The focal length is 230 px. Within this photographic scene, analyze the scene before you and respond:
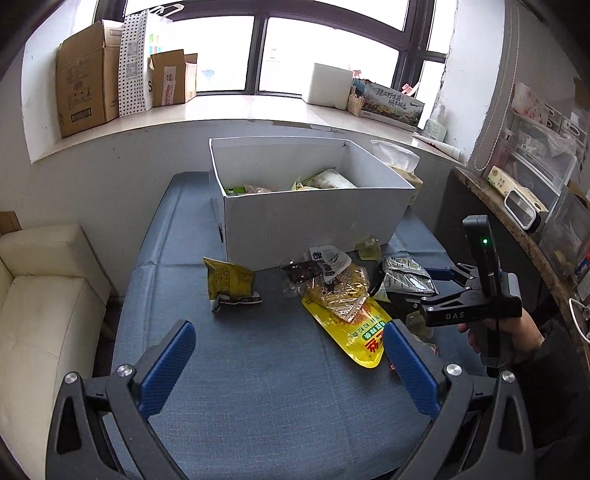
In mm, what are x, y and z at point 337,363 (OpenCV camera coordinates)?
(52, 120, 229)

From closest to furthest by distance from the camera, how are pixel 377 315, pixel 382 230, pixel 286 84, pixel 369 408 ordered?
pixel 369 408, pixel 377 315, pixel 382 230, pixel 286 84

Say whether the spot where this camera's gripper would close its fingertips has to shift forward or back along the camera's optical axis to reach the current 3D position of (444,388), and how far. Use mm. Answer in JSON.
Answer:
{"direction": "back", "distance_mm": 74}

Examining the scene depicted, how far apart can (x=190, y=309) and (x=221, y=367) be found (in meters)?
0.081

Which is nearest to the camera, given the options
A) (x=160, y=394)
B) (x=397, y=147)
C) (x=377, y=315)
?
(x=160, y=394)

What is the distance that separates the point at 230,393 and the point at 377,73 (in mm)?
1300

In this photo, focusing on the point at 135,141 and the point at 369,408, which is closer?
the point at 369,408

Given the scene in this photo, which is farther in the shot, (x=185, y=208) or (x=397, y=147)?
(x=397, y=147)

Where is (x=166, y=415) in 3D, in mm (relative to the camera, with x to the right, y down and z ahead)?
(-123, 158, 158)

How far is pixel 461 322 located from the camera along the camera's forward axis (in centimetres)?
17.7

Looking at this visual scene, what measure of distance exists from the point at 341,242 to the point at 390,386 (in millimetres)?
210

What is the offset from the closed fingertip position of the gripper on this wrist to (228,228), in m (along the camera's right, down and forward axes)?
(-0.067, -0.065, 0.105)

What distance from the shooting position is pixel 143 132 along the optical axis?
0.382 meters

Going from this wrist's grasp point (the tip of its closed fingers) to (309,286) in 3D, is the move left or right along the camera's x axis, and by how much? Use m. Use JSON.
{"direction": "right", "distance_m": 0.022}

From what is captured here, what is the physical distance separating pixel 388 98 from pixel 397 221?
661 millimetres

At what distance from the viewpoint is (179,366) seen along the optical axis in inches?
3.37

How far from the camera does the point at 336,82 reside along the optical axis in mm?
662

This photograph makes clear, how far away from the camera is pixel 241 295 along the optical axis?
0.822ft

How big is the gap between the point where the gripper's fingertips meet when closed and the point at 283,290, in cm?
15.9

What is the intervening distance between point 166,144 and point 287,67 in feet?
2.370

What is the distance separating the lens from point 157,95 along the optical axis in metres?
0.532

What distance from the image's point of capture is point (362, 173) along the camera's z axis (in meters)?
0.415

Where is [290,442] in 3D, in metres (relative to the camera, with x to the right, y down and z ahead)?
(-0.001, 0.178, 0.162)

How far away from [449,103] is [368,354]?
0.958 meters

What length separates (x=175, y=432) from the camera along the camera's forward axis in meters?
0.148

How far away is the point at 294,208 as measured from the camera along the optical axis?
0.248 metres

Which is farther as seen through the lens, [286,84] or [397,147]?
[286,84]
